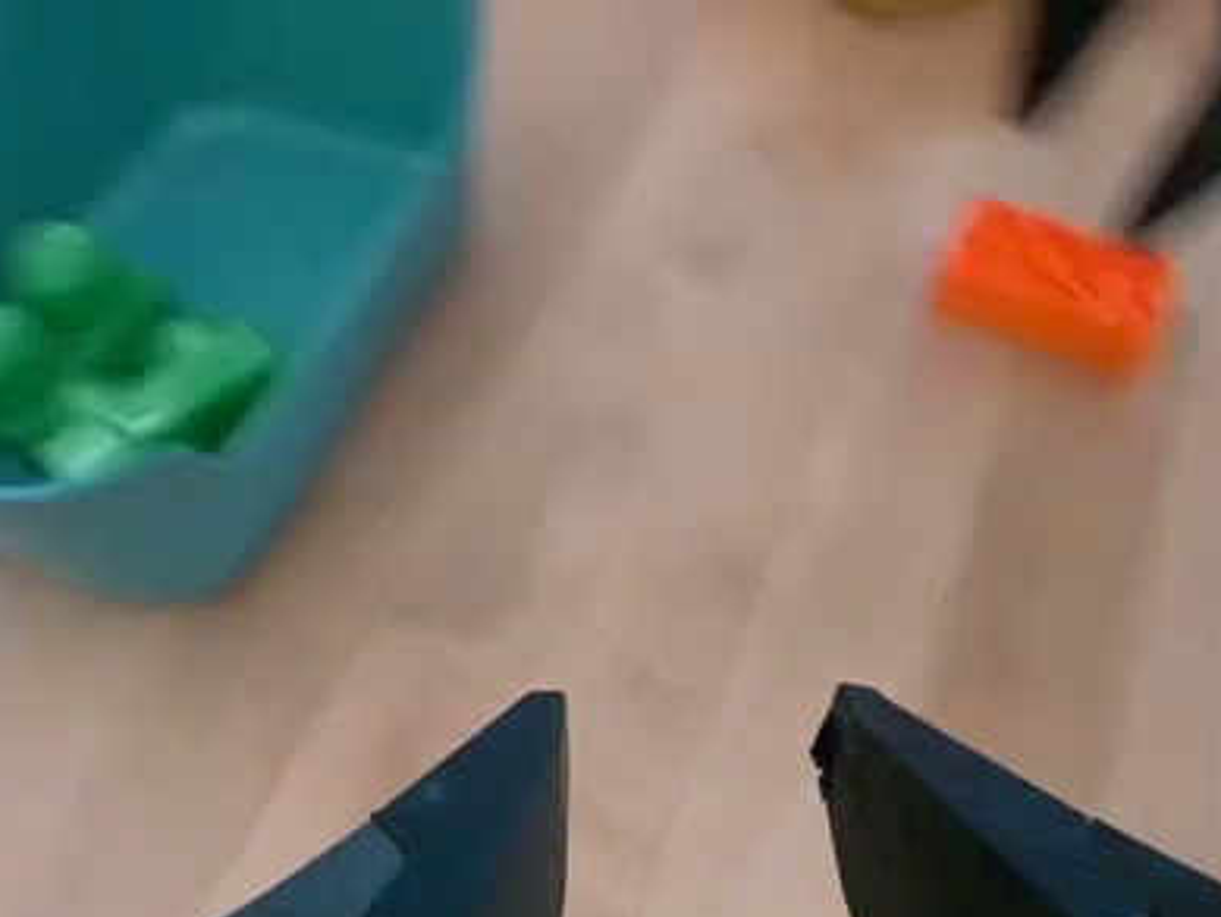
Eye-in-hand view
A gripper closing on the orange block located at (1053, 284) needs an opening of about 1.3in.
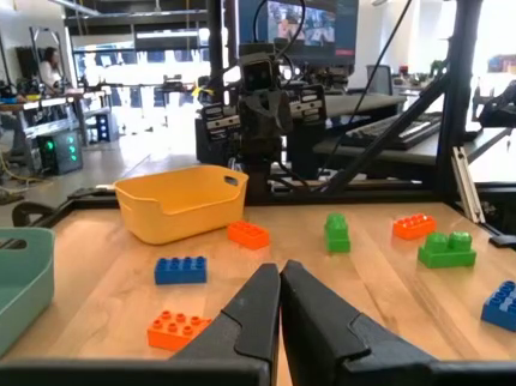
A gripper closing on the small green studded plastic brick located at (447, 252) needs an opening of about 1.6in.
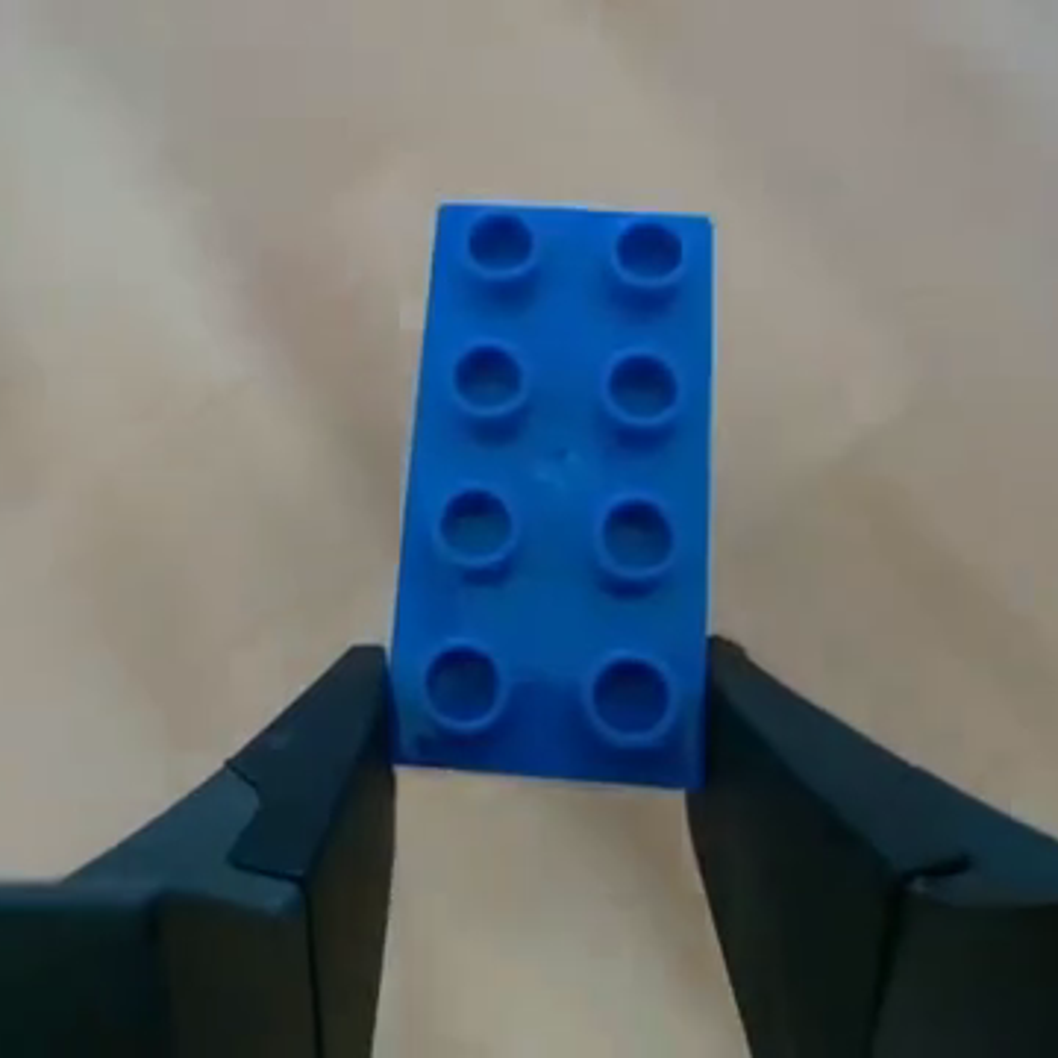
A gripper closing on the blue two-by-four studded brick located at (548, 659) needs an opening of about 1.2in.
